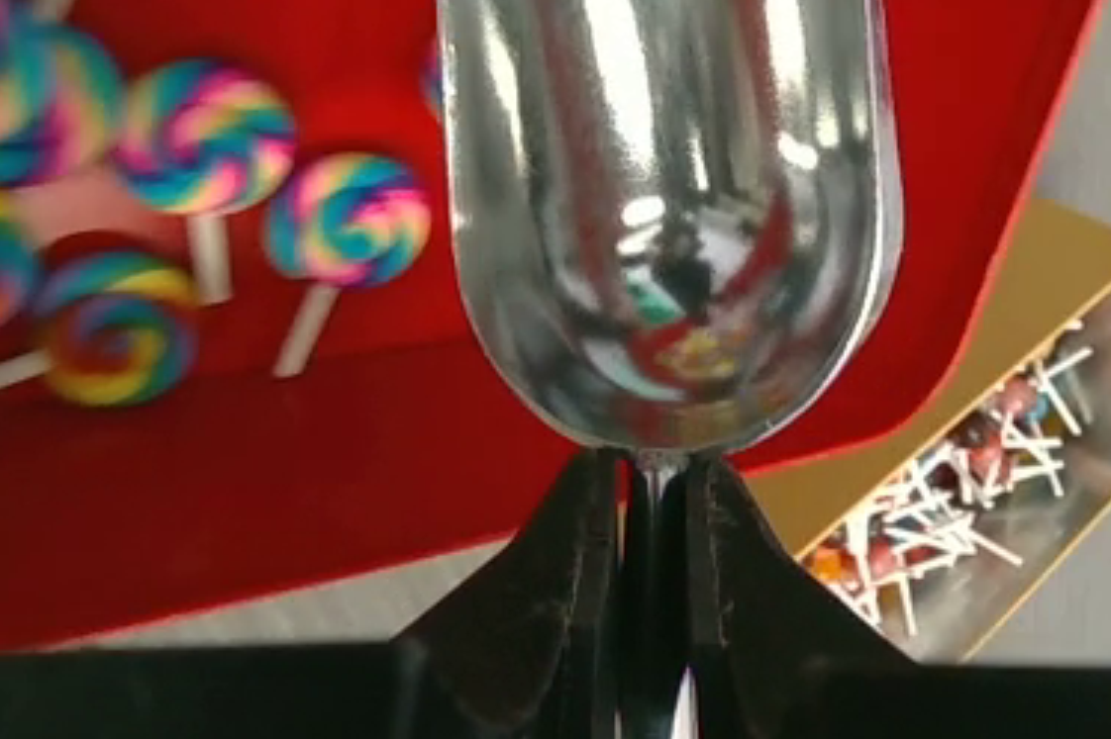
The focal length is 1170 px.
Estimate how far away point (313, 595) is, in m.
0.244
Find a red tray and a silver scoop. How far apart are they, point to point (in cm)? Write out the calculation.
Red tray: at (37, 520), depth ≈ 16.3 cm
Silver scoop: at (657, 1), depth ≈ 12.3 cm
Gap in the image plane ≈ 10.8 cm
Depth gap = 16.3 - 12.3 = 4.0 cm
Total distance = sqrt(gap in the image plane^2 + depth gap^2) = sqrt(10.8^2 + 4.0^2) = 11.5 cm
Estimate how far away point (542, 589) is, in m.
0.094
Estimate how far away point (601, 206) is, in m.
0.127
